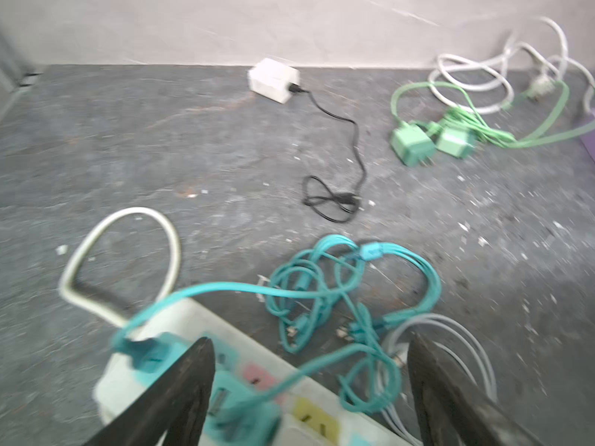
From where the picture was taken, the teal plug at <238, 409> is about 13.8cm away.
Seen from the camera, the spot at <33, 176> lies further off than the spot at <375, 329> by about 9.8cm.
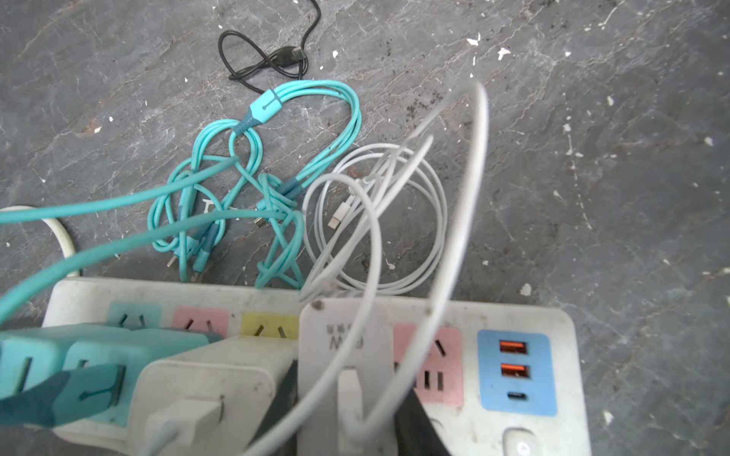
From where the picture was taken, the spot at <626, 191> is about 16.6cm away.
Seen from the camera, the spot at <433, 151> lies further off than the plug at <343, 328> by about 10.7cm.
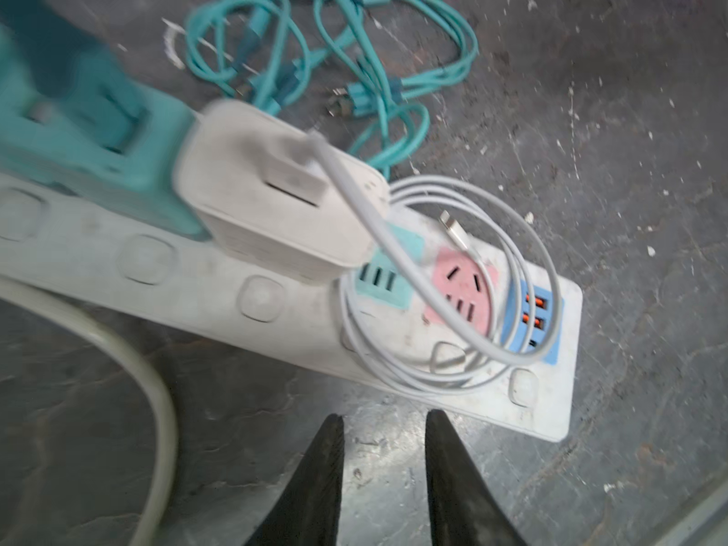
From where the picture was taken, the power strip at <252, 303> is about 12.3cm away.
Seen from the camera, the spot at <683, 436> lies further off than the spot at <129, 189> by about 12.1cm.
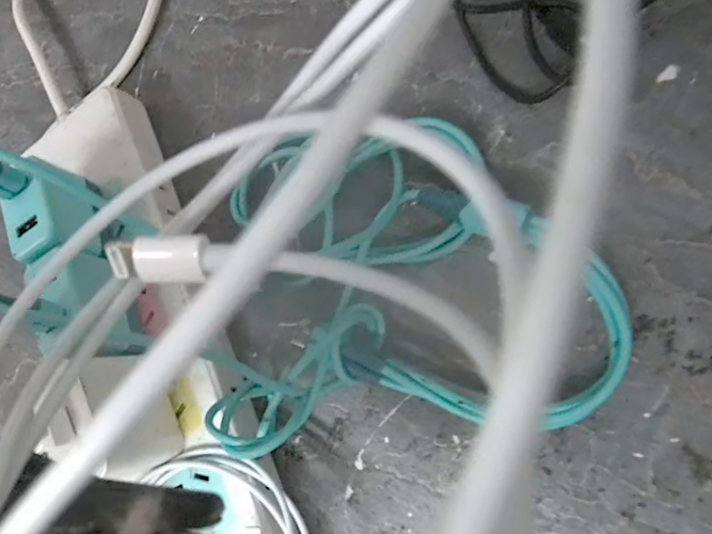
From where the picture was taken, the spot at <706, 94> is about 28.7cm away.
